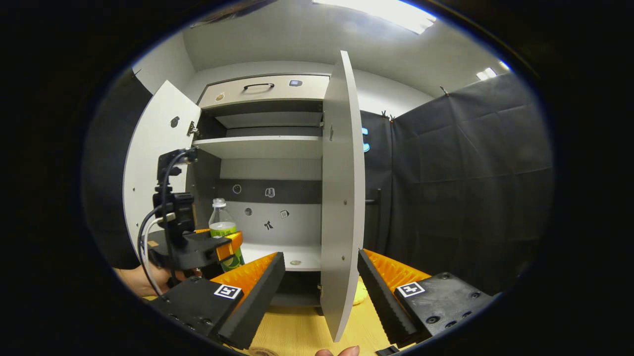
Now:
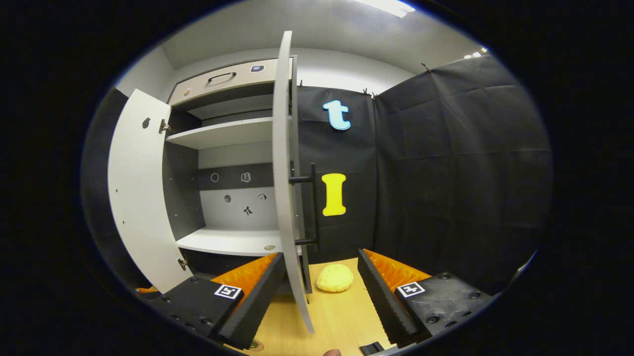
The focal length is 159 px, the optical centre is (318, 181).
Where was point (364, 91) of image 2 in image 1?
[383, 113]
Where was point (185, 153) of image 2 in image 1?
[209, 160]
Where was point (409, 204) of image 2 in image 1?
[422, 226]
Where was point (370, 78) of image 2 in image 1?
[388, 100]
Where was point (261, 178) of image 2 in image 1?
[285, 195]
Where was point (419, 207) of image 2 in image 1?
[431, 228]
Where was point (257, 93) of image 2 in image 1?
[292, 109]
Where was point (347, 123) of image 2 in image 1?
[367, 146]
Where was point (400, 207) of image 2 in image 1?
[412, 229]
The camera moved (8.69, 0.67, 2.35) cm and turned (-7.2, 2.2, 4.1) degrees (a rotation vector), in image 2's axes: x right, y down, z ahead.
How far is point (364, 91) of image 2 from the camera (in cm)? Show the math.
Same point in image 1: (383, 113)
Lens distortion: too large to triangulate
Depth ≈ 122.4 cm
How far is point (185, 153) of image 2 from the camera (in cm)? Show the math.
Same point in image 1: (209, 160)
Lens distortion: too large to triangulate
Depth ≈ 53.2 cm
